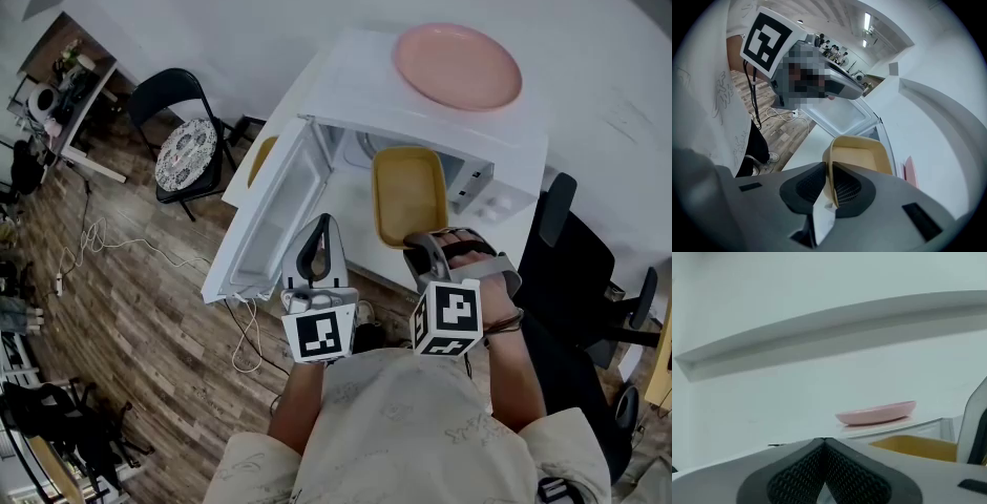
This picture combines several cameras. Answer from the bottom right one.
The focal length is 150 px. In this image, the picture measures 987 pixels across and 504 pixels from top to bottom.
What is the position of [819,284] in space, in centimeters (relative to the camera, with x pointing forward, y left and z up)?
(65.4, 4.7, 45.2)

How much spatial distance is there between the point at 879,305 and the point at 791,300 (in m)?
0.425

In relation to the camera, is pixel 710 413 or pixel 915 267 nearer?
pixel 915 267

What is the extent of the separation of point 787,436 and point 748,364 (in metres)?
0.472

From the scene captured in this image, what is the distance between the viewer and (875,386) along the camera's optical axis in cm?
69.2

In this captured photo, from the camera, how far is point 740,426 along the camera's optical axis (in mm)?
769

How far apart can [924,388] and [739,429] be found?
3.205 ft

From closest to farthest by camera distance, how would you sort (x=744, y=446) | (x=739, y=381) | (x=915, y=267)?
(x=915, y=267) → (x=744, y=446) → (x=739, y=381)

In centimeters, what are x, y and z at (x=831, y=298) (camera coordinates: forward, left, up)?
(62.7, -1.1, 35.5)

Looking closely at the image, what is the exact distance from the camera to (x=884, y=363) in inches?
27.67

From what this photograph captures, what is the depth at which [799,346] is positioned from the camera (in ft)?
2.592

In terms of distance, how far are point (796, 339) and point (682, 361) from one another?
0.904 m

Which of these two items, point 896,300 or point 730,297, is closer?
point 896,300

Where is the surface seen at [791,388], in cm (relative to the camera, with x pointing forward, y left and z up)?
(75.7, 19.3, -5.5)

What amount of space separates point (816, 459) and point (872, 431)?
22.7cm

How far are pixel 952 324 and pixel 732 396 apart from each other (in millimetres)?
1311

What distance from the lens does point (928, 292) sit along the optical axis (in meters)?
0.558

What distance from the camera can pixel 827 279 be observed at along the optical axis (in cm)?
65.3

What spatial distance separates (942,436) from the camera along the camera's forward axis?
10.49 inches

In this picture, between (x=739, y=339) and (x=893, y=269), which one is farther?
(x=739, y=339)

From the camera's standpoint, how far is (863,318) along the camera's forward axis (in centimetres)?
72.3

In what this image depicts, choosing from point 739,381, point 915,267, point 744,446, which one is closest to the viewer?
point 915,267

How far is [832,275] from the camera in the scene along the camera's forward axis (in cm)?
65.3
